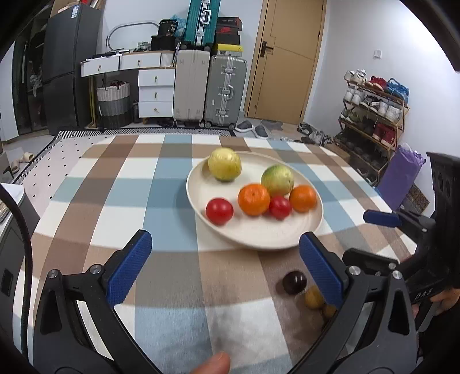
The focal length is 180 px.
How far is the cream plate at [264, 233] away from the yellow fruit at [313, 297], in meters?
Approx. 0.102 m.

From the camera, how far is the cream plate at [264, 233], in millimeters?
Approx. 208 mm.

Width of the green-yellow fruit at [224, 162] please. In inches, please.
Approx. 2.0 in.

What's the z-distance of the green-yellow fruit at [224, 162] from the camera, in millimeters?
Approx. 254 mm.

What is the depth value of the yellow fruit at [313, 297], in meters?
Approx. 0.126 m.

